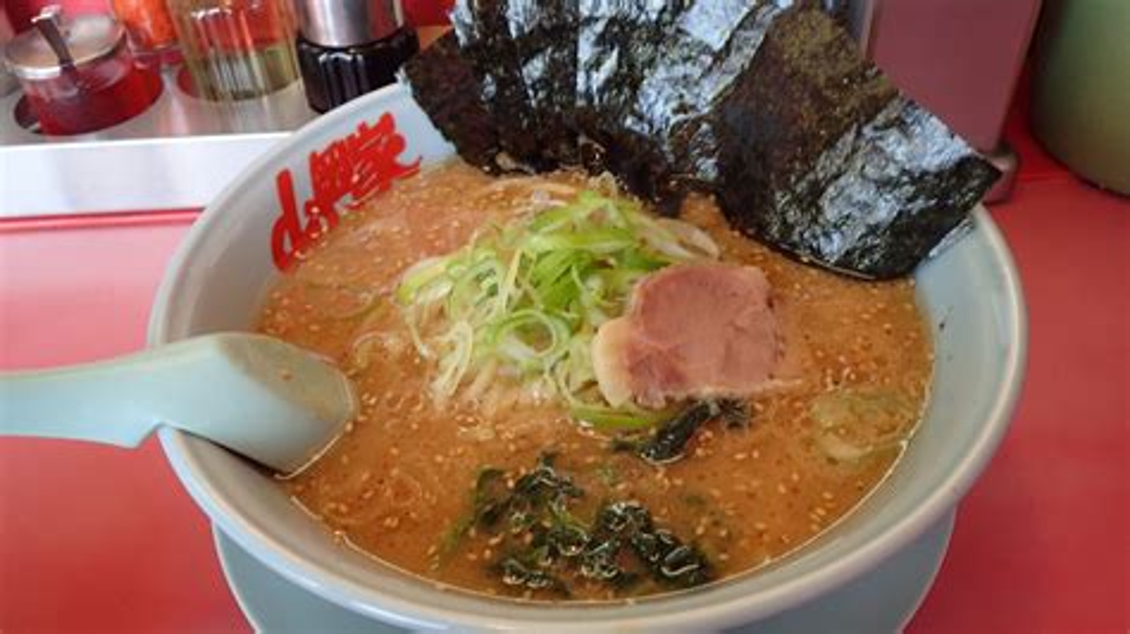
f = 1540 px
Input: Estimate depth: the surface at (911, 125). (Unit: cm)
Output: 40 cm
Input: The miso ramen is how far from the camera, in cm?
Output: 39 cm
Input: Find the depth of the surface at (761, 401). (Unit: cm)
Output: 39 cm
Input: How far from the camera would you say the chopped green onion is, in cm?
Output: 40 cm
